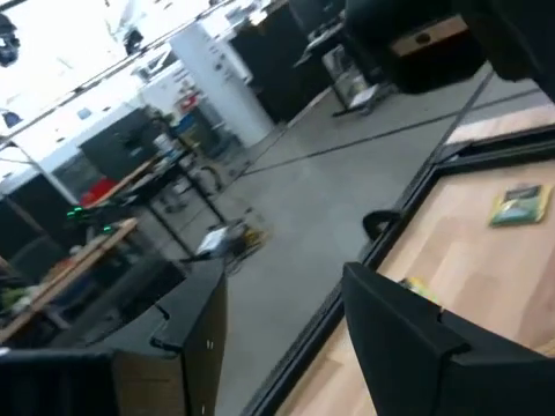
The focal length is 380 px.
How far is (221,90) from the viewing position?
512.1 centimetres

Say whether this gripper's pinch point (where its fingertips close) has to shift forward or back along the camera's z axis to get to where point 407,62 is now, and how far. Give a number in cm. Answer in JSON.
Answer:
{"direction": "forward", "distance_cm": 6.1}

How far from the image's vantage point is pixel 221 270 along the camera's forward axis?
0.095 meters

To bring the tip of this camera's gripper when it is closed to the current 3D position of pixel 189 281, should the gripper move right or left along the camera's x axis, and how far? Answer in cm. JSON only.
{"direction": "left", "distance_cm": 2.5}

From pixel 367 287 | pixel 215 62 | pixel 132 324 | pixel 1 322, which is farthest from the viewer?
pixel 215 62

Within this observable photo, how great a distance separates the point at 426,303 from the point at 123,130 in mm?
3198

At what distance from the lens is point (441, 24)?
0.492 ft

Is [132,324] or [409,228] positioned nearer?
[132,324]

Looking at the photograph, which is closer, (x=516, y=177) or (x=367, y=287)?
(x=367, y=287)

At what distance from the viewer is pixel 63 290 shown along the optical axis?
2641mm

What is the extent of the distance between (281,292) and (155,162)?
1516 millimetres

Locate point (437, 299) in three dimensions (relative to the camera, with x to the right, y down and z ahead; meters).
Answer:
(0.193, 0.111, 0.463)

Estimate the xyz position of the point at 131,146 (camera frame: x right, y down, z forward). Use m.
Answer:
(-1.182, -0.499, 2.955)

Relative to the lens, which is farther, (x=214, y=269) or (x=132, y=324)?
(x=214, y=269)

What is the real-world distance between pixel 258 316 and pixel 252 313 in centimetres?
6.9

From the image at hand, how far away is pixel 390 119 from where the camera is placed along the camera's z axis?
3.834m

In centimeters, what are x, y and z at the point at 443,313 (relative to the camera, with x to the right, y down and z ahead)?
(3.3, 2.1, 7.5)

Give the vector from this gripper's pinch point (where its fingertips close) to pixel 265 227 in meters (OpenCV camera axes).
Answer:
(-0.118, 0.150, 3.234)

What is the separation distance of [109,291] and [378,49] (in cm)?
270.0

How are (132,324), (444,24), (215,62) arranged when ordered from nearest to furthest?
(132,324) < (444,24) < (215,62)

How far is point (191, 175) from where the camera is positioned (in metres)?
3.268

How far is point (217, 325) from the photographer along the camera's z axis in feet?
0.283

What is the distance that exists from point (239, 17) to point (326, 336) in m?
5.437

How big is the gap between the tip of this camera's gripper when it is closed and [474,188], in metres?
0.577

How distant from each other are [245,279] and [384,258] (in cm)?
229.6

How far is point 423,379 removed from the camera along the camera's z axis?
0.219 ft

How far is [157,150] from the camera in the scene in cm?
300.3
